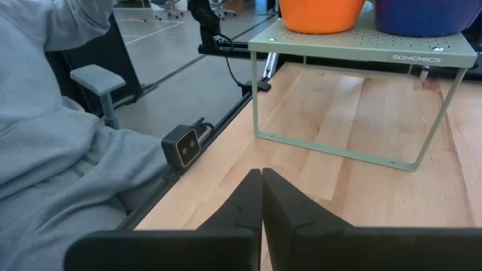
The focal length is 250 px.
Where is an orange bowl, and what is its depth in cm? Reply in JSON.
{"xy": [312, 16], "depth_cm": 30.7}
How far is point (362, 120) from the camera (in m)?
0.421
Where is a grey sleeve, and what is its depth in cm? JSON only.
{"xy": [68, 22], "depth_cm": 59.8}
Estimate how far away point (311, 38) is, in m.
0.310
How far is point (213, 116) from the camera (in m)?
2.097
